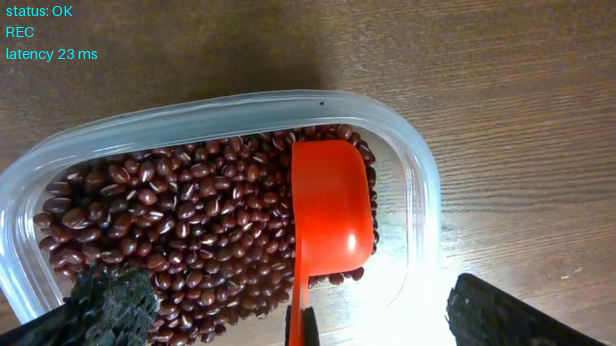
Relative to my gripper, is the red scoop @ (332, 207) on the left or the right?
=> right
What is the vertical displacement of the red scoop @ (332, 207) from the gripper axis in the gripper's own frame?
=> 6 mm up
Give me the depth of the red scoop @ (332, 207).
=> 125 mm
